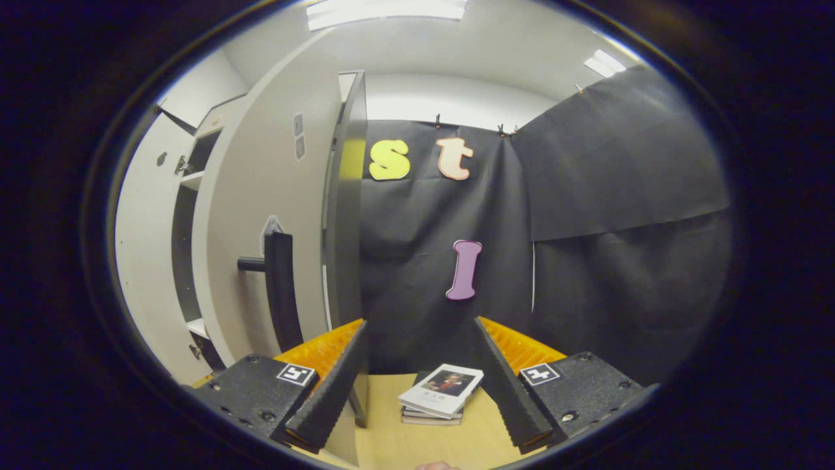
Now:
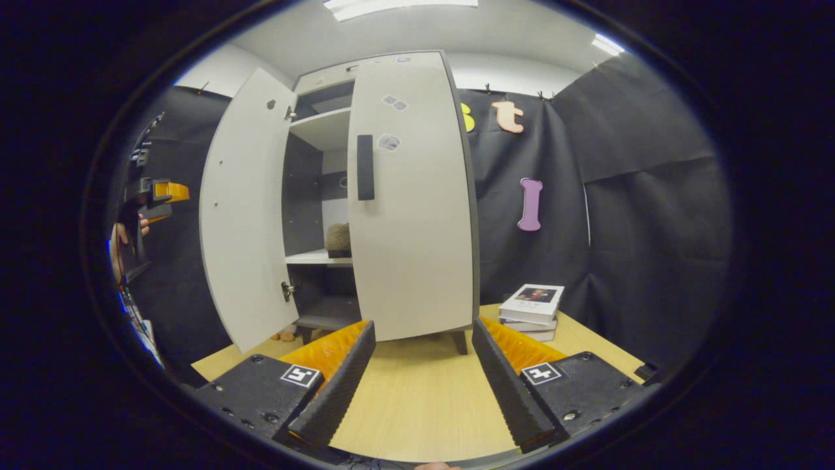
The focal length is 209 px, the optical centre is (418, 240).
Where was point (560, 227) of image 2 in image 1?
[499, 291]
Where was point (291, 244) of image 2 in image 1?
[189, 311]
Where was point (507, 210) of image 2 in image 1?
[435, 276]
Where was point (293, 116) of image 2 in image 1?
[186, 168]
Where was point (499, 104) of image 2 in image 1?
[445, 142]
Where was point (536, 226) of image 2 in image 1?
[468, 293]
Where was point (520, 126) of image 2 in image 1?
[466, 172]
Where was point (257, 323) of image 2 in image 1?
out of view
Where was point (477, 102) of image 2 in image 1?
[420, 138]
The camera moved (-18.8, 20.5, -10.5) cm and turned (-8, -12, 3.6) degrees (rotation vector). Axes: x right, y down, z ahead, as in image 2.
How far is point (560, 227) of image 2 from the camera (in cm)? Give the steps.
Same point in image 1: (499, 291)
Lens distortion: too large to triangulate
Depth ≈ 89.8 cm
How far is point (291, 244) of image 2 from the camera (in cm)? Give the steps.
Same point in image 1: (189, 311)
Lens distortion: too large to triangulate
Depth ≈ 52.3 cm
